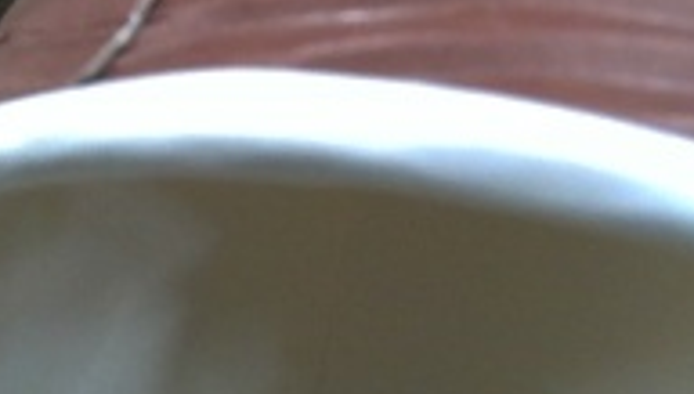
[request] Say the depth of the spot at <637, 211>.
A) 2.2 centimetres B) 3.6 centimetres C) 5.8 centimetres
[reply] B
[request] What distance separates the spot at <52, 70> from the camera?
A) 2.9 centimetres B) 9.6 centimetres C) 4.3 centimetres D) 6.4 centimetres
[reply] C
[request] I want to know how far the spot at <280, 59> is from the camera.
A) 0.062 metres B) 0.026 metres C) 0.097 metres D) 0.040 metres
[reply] D
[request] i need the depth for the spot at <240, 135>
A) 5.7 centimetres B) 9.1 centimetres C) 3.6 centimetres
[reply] C
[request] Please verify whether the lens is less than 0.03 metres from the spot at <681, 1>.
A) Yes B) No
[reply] B
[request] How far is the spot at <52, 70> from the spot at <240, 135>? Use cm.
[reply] 1.5 centimetres
